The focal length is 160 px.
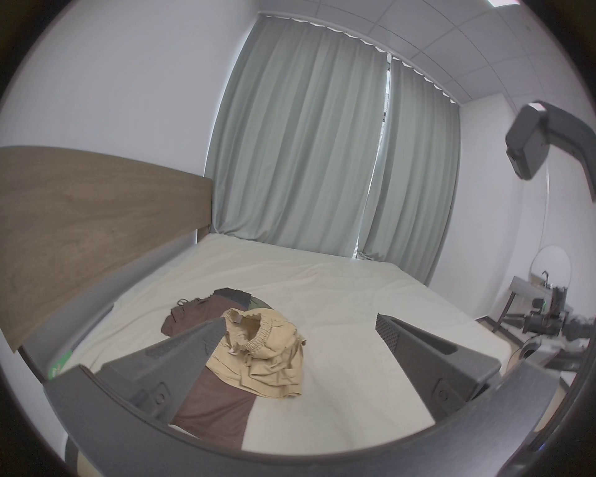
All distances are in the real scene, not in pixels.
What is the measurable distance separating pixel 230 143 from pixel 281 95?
627mm

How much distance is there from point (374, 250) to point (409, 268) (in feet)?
2.108

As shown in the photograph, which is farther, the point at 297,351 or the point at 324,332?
the point at 324,332

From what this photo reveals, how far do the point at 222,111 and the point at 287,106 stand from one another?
1.843 ft

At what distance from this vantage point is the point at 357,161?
4.527ft

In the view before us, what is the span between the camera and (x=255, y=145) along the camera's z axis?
1223mm

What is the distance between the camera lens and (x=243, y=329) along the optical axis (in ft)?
1.369

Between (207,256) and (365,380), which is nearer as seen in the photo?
(365,380)

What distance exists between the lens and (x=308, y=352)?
17.16 inches

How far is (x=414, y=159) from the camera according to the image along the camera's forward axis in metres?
1.423

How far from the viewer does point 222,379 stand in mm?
262

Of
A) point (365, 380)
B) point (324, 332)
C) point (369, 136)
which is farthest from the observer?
point (369, 136)

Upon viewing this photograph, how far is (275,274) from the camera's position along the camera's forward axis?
2.960ft

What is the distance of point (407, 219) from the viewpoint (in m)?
1.606

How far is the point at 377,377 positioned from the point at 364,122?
1.839 meters

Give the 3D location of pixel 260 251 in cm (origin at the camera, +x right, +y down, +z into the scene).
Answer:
(-29.1, 9.3, 122.4)

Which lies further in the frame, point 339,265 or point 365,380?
point 339,265

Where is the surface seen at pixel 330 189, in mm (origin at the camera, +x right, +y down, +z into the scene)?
(300, -451, 1430)

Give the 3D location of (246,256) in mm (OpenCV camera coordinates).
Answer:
(-349, 115, 1057)

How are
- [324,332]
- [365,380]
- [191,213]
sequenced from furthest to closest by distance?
[191,213] > [324,332] > [365,380]

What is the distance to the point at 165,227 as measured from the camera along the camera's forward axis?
684 mm

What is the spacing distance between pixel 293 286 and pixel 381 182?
4.349ft

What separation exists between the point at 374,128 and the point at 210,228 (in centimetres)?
183.0
